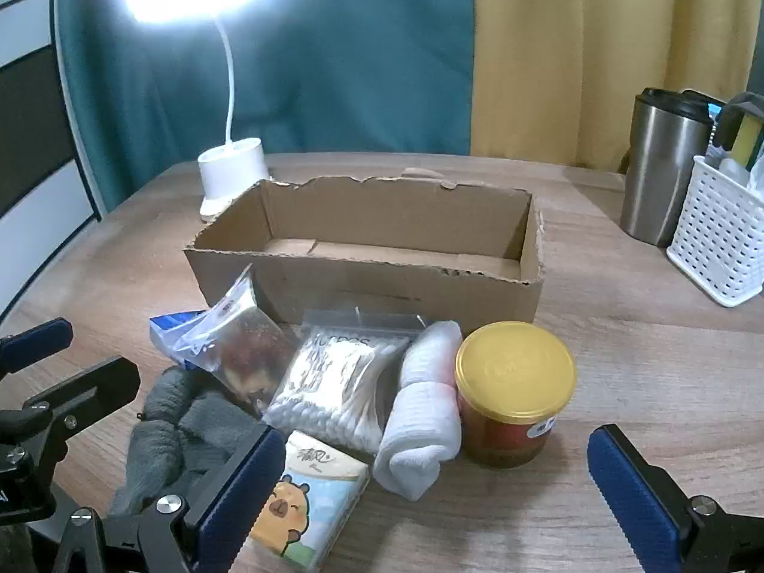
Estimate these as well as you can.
Prompt: For my lab report, what is the width of the yellow-lidded can (centimeters)?
Response: 5.1

Prompt: Let me know the depth of the tissue pack located at x=299, y=523. (Unit: centimeters)
Response: 14.3

